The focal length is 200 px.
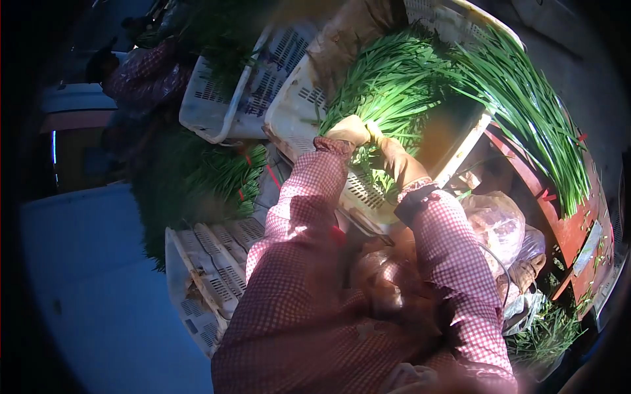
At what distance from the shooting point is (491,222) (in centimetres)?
29.6

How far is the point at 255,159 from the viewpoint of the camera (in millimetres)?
924

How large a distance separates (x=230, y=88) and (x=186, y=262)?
0.593m

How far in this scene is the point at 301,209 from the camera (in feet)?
1.031

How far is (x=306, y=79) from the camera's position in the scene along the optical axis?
508mm

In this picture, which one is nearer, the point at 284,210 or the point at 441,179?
the point at 284,210

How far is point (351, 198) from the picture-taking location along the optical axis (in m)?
0.464

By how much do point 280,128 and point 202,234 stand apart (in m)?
0.524

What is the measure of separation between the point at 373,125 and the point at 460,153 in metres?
0.198

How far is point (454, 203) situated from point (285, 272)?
26.1 centimetres

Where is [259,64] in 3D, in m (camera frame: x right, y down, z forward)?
(-0.245, -0.472, 0.578)

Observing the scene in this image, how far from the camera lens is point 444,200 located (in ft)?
0.871

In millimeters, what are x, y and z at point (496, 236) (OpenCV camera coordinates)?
(315, 73, 277)

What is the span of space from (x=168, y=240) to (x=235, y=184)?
1.300 ft

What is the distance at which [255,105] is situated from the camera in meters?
0.682

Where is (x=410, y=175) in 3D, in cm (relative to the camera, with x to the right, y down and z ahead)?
(14.8, -4.0, 34.2)

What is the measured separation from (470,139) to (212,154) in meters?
0.963

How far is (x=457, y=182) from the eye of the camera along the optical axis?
1.660ft

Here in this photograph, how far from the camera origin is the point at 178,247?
54.7 centimetres
